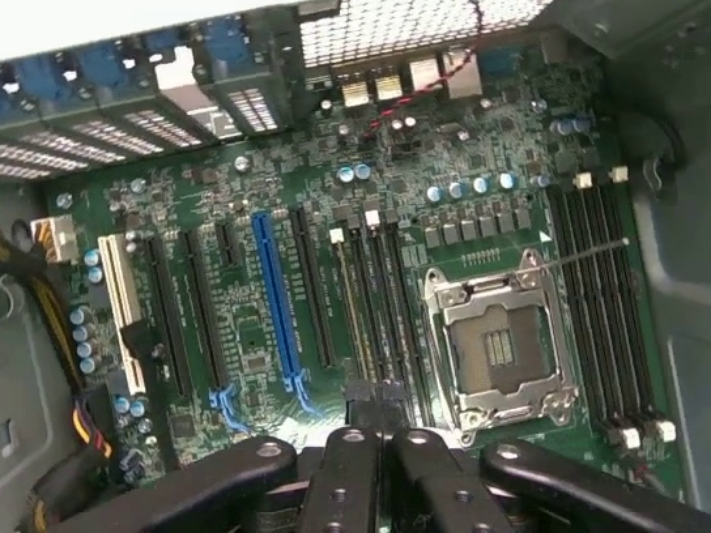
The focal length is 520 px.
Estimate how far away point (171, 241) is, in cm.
28.8
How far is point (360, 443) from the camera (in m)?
0.101
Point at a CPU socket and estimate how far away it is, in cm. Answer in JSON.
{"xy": [494, 333], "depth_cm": 29.0}
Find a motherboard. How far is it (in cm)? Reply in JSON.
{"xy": [442, 251], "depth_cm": 29.2}
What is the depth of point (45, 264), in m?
0.244
